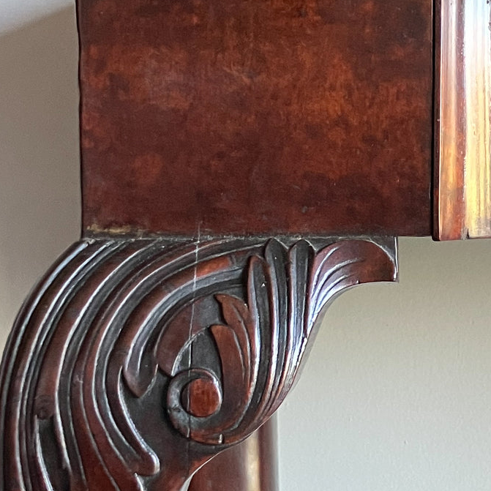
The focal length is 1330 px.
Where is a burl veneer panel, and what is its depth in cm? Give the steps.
Location: (256, 88)
Edges: (83, 84), (432, 94)
Size in the image = √((432 - 83)² + (94 - 84)²) = 349 px
True size ≈ 10.3 cm
Distance = focal length · true size / size in the image = 1330 · 10.3 / 349 = 39.3 cm
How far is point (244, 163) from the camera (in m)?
0.393
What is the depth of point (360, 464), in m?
0.578
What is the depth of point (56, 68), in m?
0.572
